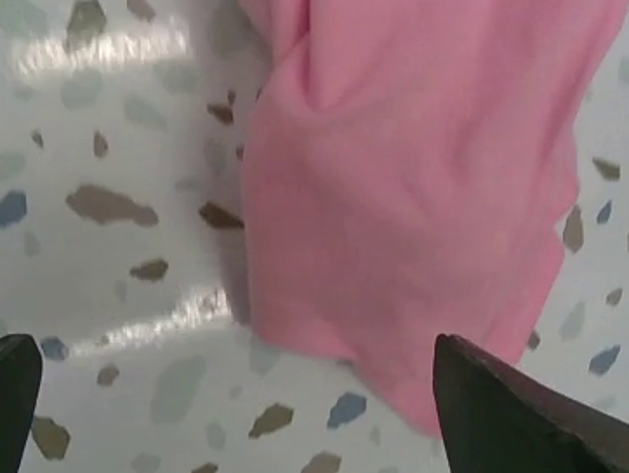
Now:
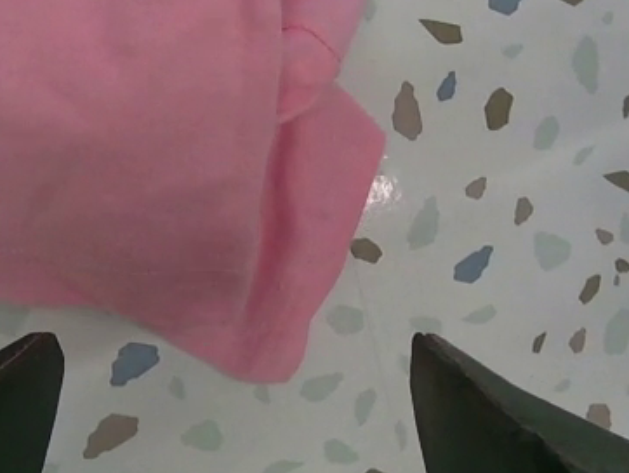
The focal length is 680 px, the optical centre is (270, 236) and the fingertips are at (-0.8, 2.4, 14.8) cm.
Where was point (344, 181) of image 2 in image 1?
[534, 281]
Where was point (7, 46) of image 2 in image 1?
[387, 157]
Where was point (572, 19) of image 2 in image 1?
out of view
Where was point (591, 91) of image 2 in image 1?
out of view
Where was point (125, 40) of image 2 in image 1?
[463, 163]
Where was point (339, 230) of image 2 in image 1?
[524, 320]
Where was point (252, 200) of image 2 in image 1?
[504, 291]
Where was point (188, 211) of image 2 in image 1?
[463, 293]
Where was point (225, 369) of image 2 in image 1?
[416, 424]
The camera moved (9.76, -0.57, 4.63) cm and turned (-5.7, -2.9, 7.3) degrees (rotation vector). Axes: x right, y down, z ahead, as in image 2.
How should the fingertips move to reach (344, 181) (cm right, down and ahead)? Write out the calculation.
Match in image 1: (534, 281)
Lens distortion: small
Without the rotation = (534, 281) rotated by (5.7, 2.9, -7.3) degrees = (574, 177)
Disparity in x = 574 - 344 = 230 px
Pixels from centre = 574 - 270 = 304 px
Depth = (focal length × move right - pixels from centre × move ahead) / disparity = (680 × 9.76 - 304 × 4.63) / 230 = (6636.8 - 1407.52) / 230 = 5229.28 / 230 = 22.7 cm
Right of the camera = (x - centre x) × depth / focal length = (344 - 270) × 22.7 / 680 = 2.5 cm
Down from the camera = (y - centre y) × depth / focal length = (181 - 236) × 22.7 / 680 = -1.8 cm
Offset = (right, down, depth) - fingertips = (2.5, -1.8, 22.7) - (-0.8, 2.4, 14.8) = (3.3, -4.2, 7.9) cm
Between the fingers? no
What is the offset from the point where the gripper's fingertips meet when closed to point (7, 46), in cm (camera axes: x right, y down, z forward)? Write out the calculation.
Match in image 1: (387, 157)
Lens distortion: small
Without the rotation = (387, 157) rotated by (5.7, 2.9, -7.3) degrees = (409, 69)
Disparity in x = 409 - 7 = 402 px
Pixels from centre = 409 - 270 = 139 px
Depth = (focal length × move right - pixels from centre × move ahead) / disparity = (680 × 9.76 - 139 × 4.63) / 402 = (6636.8 - 643.57) / 402 = 5993.23 / 402 = 14.9 cm
Right of the camera = (x - centre x) × depth / focal length = (7 - 270) × 14.9 / 680 = -5.8 cm
Down from the camera = (y - centre y) × depth / focal length = (46 - 236) × 14.9 / 680 = -4.2 cm
Offset = (right, down, depth) - fingertips = (-5.8, -4.2, 14.9) - (-0.8, 2.4, 14.8) = (-5.0, -6.6, 0.1) cm
Between the fingers? no
